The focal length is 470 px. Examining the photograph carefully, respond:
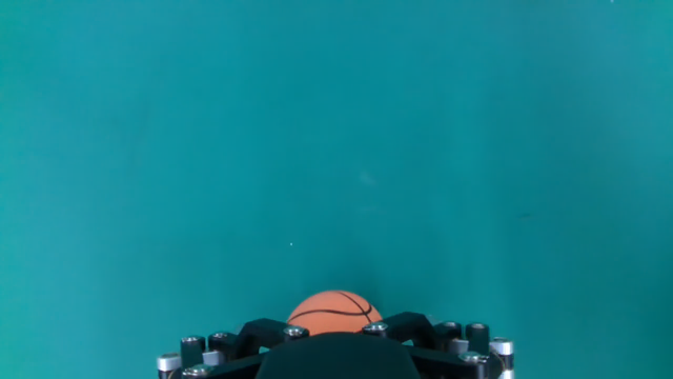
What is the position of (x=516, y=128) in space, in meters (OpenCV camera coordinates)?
(0.111, -0.042, 0.300)

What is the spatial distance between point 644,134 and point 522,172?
0.08m

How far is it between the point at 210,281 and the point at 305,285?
2.35 inches

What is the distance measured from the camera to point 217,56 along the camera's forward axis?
31.0 cm

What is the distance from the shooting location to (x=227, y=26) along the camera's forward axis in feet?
1.02

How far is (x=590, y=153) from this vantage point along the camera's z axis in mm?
297

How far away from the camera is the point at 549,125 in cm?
29.9

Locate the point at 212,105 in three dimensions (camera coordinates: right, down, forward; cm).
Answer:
(-8.3, -5.8, 30.8)

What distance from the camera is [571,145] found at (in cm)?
29.8

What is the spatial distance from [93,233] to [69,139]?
6.3 centimetres

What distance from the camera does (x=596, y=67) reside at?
300 mm

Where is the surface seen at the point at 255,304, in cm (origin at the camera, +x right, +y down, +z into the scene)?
(-5.4, 6.8, 29.7)

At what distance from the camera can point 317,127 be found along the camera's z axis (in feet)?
1.00

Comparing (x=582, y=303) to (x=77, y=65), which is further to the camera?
(x=77, y=65)

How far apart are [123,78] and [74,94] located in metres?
0.03

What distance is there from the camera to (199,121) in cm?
30.7

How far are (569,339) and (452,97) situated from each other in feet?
0.54

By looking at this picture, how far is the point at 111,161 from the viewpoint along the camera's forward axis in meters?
0.31

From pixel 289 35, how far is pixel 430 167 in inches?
4.92
